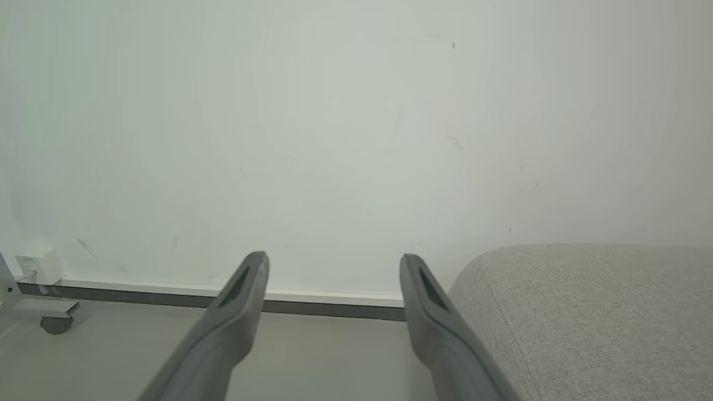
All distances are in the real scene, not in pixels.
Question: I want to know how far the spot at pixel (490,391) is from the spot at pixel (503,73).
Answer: 63.7 centimetres.

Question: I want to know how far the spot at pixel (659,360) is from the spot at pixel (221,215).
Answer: 74.4 centimetres.

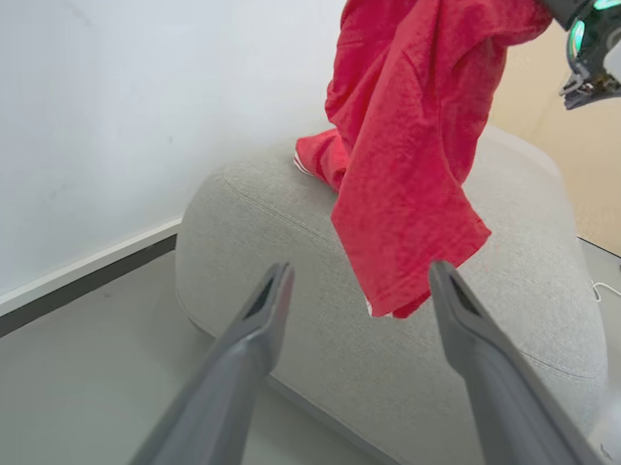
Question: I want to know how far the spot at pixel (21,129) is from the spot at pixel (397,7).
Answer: 46.5 centimetres.

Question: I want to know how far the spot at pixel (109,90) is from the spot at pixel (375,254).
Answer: 47.2 centimetres.

